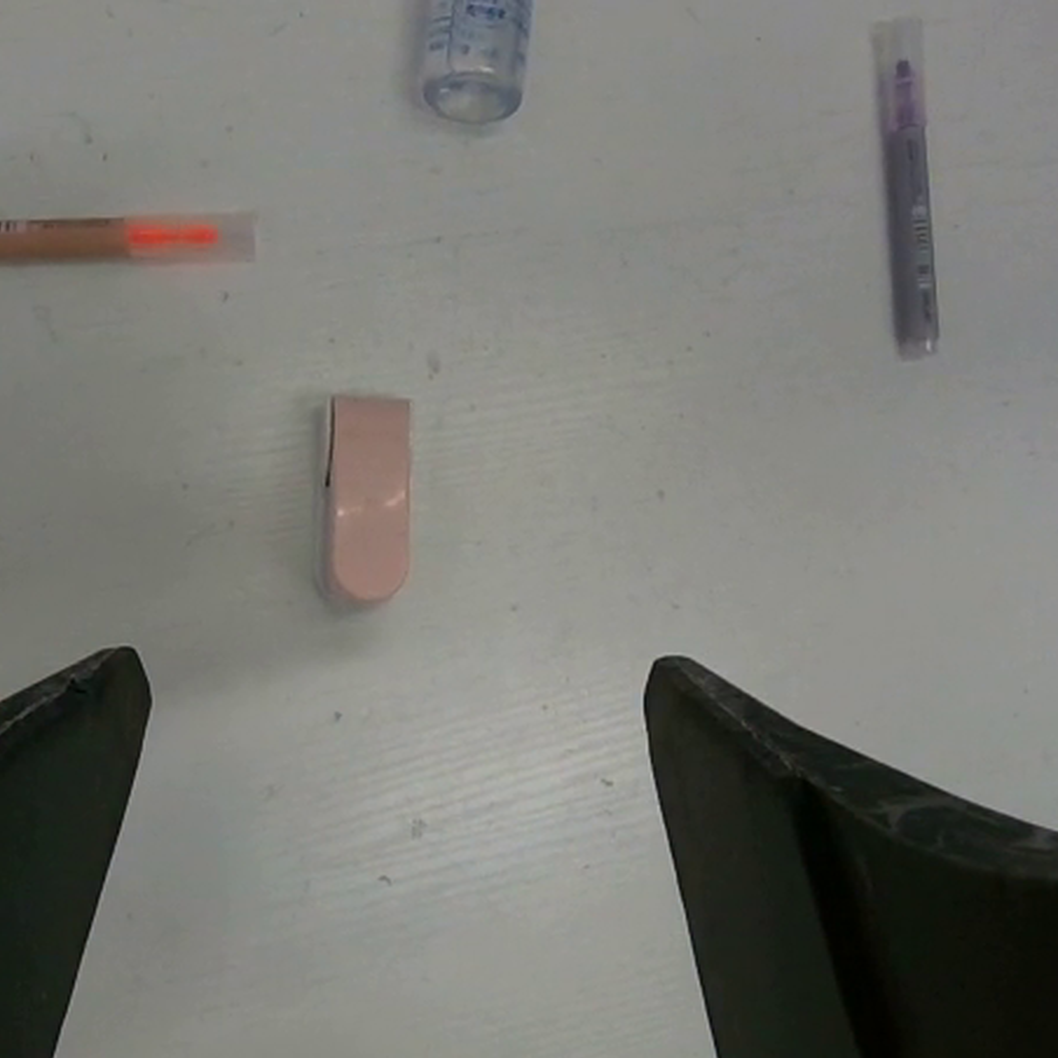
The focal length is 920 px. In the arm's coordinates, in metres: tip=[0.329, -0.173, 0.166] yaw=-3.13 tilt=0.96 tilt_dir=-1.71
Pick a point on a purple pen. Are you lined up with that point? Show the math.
Purple pen: at (897, 40)
Spot straight below the gripper: (312, 650)
Offset right in the picture ≈ 0.210 m
Offset up in the picture ≈ 0.223 m
Picture right, in the arm's axes = (cos(yaw), sin(yaw)) = (cos(-3.13), sin(-3.13)) = (-1.000, -0.012)
Picture up, in the arm's axes = (-sin(yaw), cos(yaw)) = (0.012, -1.000)
Move = offset right × picture right + offset up × picture up = 0.210 × (-1.000, -0.012) + 0.223 × (0.012, -1.000) = (-0.207, -0.226) m
Goal = tip + move = (0.329, -0.173) + (-0.207, -0.226) = (0.122, -0.399) m
Length of the move = √((-0.207)² + (-0.226)²) = 0.306 m
Lined up (within 0.02 m)? 0.306 ≥ 0.02, so no
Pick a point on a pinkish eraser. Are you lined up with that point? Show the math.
Pinkish eraser: at (366, 485)
Spot straight below the gripper: (312, 650)
Offset right in the picture ≈ 0.011 m
Offset up in the picture ≈ 0.048 m
Picture right, in the arm's axes = (cos(yaw), sin(yaw)) = (cos(-3.13), sin(-3.13)) = (-1.000, -0.012)
Picture up, in the arm's axes = (-sin(yaw), cos(yaw)) = (0.012, -1.000)
Move = offset right × picture right + offset up × picture up = 0.011 × (-1.000, -0.012) + 0.048 × (0.012, -1.000) = (-0.010, -0.048) m
Goal = tip + move = (0.329, -0.173) + (-0.010, -0.048) = (0.319, -0.221) m
Length of the move = √((-0.010)² + (-0.048)²) = 0.049 m
Lined up (within 0.02 m)? 0.049 ≥ 0.02, so no
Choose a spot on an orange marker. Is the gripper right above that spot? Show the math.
Orange marker: at (143, 235)
Spot straight below the gripper: (312, 650)
Offset right in the picture ≈ -0.055 m
Offset up in the picture ≈ 0.128 m
Picture right, in the arm's axes = (cos(yaw), sin(yaw)) = (cos(-3.13), sin(-3.13)) = (-1.000, -0.012)
Picture up, in the arm's axes = (-sin(yaw), cos(yaw)) = (0.012, -1.000)
Move = offset right × picture right + offset up × picture up = -0.055 × (-1.000, -0.012) + 0.128 × (0.012, -1.000) = (0.057, -0.127) m
Goal = tip + move = (0.329, -0.173) + (0.057, -0.127) = (0.386, -0.300) m
Length of the move = √(0.057² + (-0.127)²) = 0.139 m
Lined up (within 0.02 m)? 0.139 ≥ 0.02, so no
